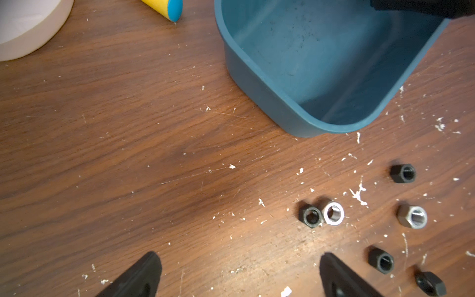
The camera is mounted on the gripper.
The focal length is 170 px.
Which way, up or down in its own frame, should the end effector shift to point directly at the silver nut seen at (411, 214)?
down
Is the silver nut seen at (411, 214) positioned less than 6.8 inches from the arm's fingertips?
no
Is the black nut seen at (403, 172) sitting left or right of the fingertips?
right
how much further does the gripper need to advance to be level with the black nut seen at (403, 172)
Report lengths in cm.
11.2 centimetres
